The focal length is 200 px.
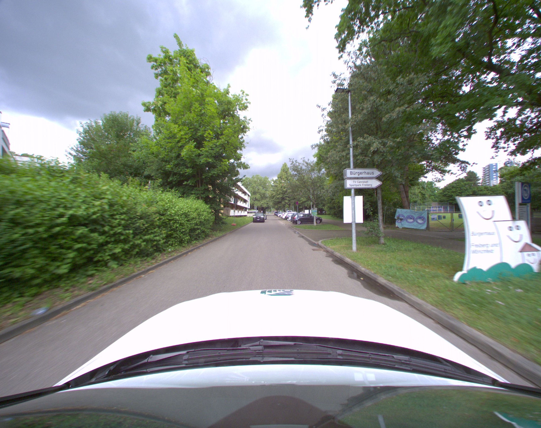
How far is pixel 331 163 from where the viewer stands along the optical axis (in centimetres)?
997

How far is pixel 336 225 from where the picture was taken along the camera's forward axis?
22373 mm

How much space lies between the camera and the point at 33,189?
11.4ft

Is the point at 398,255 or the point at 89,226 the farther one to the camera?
the point at 398,255

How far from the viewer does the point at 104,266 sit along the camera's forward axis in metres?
4.80

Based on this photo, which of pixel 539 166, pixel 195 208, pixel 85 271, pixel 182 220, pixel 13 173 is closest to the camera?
pixel 85 271

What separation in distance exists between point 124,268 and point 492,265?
8.46m

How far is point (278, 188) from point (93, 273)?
42.5 metres

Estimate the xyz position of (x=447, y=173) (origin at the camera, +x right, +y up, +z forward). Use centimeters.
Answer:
(1790, 401, 2090)

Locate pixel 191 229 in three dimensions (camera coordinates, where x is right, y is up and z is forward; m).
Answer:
(-3.96, -0.79, 9.70)

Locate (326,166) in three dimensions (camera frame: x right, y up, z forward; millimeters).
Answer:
(2595, 2268, 9988)

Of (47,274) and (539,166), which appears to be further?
(539,166)

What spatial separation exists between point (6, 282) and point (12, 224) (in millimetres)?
858

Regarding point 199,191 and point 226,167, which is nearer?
point 226,167

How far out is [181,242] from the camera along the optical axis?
8770 millimetres

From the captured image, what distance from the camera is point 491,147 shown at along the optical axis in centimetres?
1306

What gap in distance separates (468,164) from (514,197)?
9637mm

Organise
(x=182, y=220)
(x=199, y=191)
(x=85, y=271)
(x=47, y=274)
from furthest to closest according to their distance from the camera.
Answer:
(x=199, y=191)
(x=182, y=220)
(x=85, y=271)
(x=47, y=274)

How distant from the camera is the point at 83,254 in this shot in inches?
165

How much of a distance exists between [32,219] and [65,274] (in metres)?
1.13

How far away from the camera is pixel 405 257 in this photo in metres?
6.33

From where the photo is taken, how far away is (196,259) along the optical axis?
23.5 feet

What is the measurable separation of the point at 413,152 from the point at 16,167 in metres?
11.3
